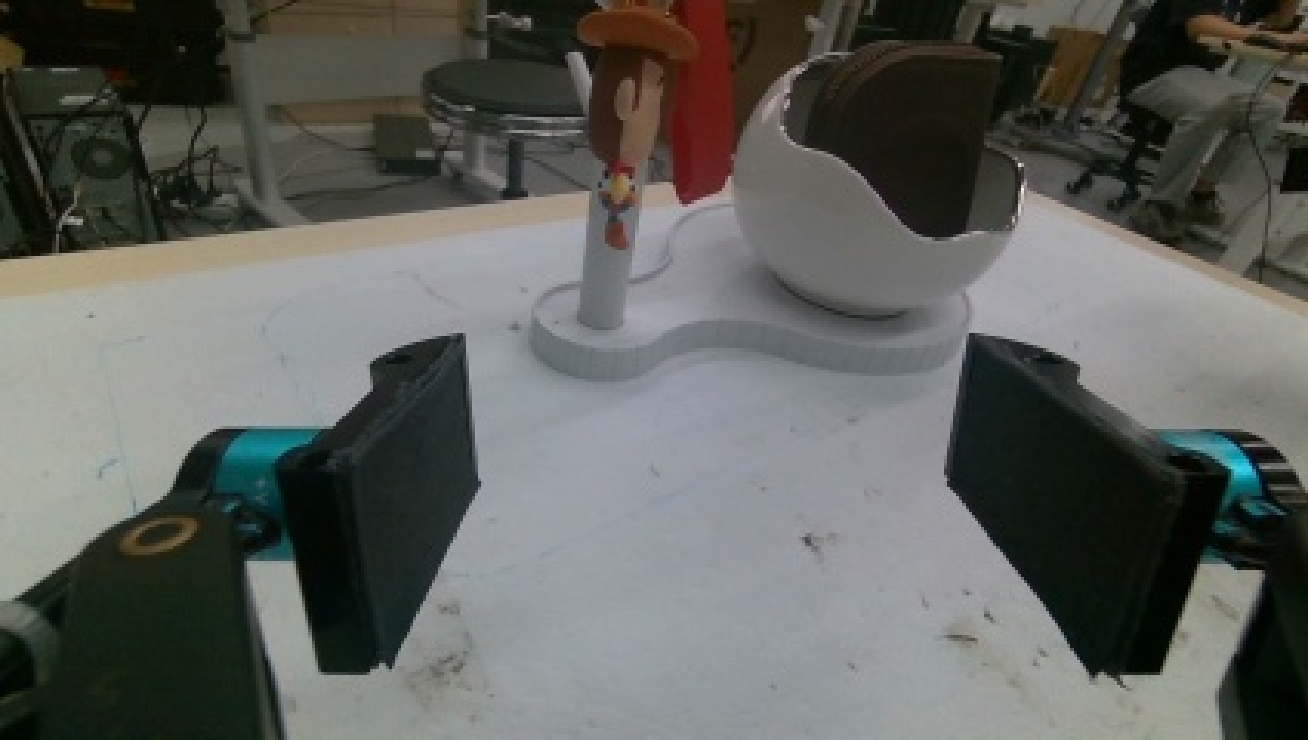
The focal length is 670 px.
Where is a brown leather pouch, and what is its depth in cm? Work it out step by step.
Location: (905, 97)
Edge pixels: (813, 111), (982, 148)
Apparent size = sqrt((982 - 813)**2 + (148 - 111)**2) = 173 px
Real size ~ 8.1 cm
Distance from the camera = focal length * real size / apparent size = 670 * 8.1 / 173 = 31.4 cm
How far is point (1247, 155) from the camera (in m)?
2.95
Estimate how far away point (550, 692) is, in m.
0.16
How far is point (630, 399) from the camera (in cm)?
26.6
